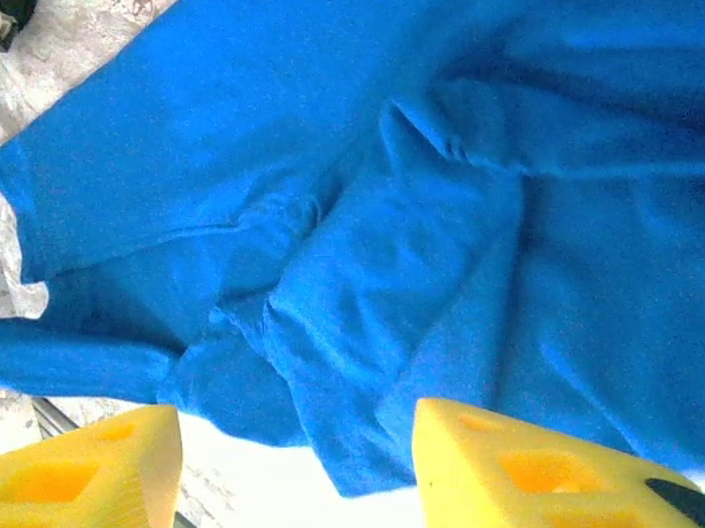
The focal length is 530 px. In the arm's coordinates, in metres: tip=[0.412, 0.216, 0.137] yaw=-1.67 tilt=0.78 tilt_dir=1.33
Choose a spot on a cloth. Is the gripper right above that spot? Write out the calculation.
Cloth: pixel (397, 174)
Spot straight below the gripper: (524, 260)
Gap right in the image ≈ -0.042 m
Gap up in the image ≈ 0.022 m
Image right, in the arm's axes = (cos(yaw), sin(yaw)) = (cos(-1.67), sin(-1.67)) = (-0.099, -0.995)
Image up, in the arm's axes = (-sin(yaw), cos(yaw)) = (0.995, -0.099)
Move = gap right · image right + gap up · image up = -0.042 · (-0.099, -0.995) + 0.022 · (0.995, -0.099) = (0.026, 0.040) m
Goal = tip + move = (0.412, 0.216) + (0.026, 0.040) = (0.438, 0.256) m
Length of the move = √(0.026² + 0.040²) = 0.048 m
Lined up (within 0.02 m)? 0.048 ≥ 0.02, so no
